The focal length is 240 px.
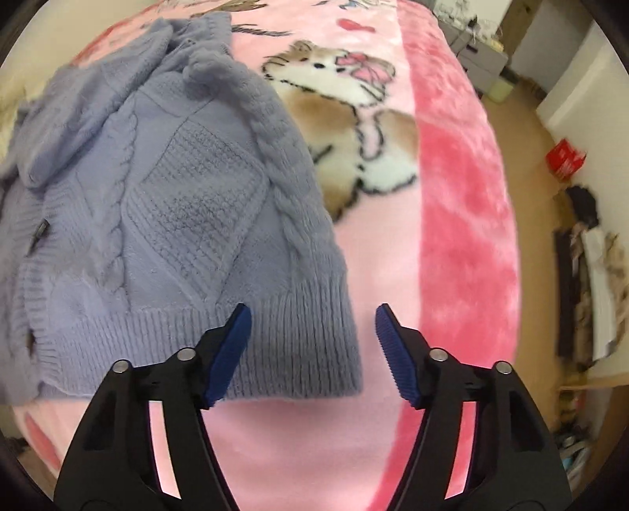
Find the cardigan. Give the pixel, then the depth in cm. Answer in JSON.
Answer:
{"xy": [188, 219], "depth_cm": 13.4}

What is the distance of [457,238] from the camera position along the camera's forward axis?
0.157 metres

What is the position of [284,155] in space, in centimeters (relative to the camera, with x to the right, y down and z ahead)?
(-1.8, -5.7, 14.1)

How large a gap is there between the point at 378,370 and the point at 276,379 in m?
0.056

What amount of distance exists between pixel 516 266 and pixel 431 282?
0.110 metres

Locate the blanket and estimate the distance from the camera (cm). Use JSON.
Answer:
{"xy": [451, 204], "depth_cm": 16.8}

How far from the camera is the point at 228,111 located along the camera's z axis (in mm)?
165

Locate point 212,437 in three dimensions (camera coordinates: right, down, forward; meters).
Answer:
(-0.057, 0.106, 0.095)

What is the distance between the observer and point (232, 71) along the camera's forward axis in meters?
0.146

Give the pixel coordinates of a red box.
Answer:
(564, 157)

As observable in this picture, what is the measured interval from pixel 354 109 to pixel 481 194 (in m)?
0.143

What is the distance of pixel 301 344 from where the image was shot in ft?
0.372

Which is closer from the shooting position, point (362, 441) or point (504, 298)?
point (362, 441)

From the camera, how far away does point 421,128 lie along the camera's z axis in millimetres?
199

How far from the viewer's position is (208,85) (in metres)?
0.164

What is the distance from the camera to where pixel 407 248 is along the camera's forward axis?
0.148 meters

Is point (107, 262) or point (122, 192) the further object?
point (122, 192)

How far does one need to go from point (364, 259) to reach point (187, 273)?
0.343ft

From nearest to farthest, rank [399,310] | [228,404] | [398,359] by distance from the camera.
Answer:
[398,359]
[228,404]
[399,310]

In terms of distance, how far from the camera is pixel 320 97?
0.200 m
